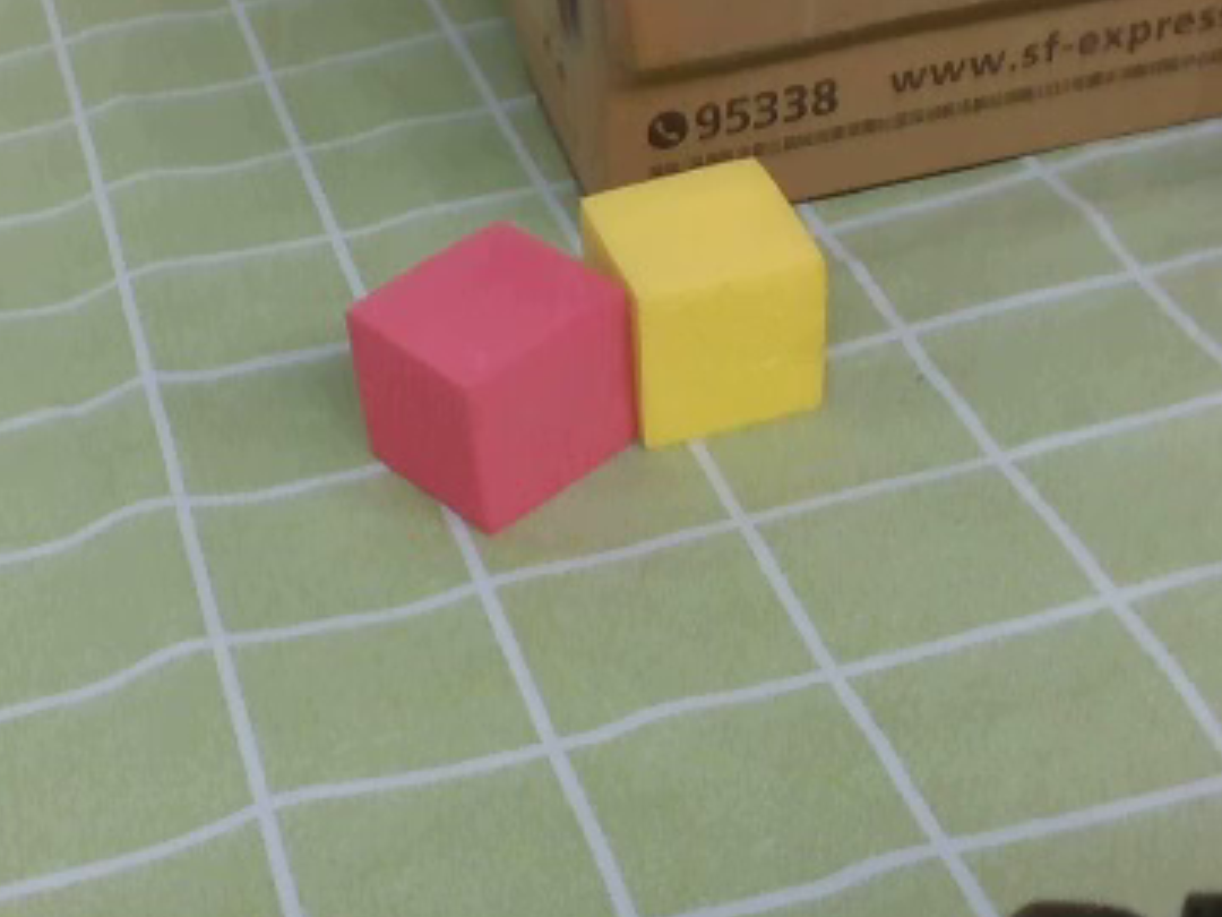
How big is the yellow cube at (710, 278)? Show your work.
Actual span: about 4.8 cm
Opposite edges: (685, 175), (747, 422)
Span in the image = sqrt((747 - 685)^2 + (422 - 175)^2) = 255 px
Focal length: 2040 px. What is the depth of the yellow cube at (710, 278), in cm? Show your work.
Distance from the camera = focal length * actual span / span in the image = 2040 * 4.8 / 255 = 38.4 cm
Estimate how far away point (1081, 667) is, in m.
0.331
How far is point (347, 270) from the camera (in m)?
0.445
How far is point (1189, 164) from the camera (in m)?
0.430
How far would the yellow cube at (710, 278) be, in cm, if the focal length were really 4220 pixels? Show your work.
Distance from the camera = focal length * actual span / span in the image = 4220 * 4.8 / 255 = 79.4 cm
